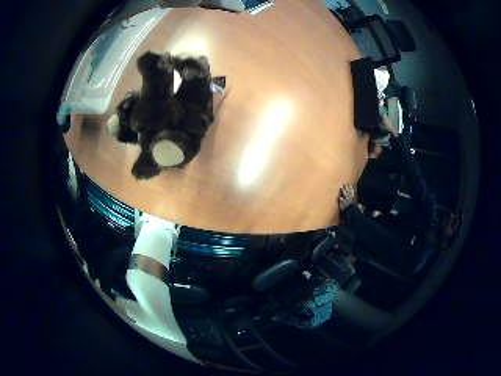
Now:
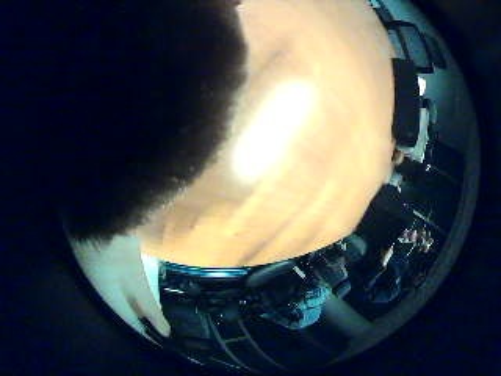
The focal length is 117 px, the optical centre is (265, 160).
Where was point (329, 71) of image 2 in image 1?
[262, 105]
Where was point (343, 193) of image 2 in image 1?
[299, 176]
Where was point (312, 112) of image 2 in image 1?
[253, 129]
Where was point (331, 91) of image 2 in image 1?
[264, 116]
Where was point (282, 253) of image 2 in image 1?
[260, 222]
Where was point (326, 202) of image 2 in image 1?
[283, 182]
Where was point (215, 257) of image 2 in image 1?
[212, 216]
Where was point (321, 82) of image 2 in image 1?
[257, 113]
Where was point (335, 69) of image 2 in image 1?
[267, 102]
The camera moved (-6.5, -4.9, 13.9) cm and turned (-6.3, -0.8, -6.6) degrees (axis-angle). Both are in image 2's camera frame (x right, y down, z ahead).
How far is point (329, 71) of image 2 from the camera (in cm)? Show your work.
In image 1: (262, 105)
Lens distortion: too large to triangulate
Estimated depth ≈ 10.9 cm
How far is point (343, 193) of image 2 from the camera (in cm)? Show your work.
In image 1: (299, 176)
Lens distortion: too large to triangulate
Estimated depth ≈ 22.7 cm
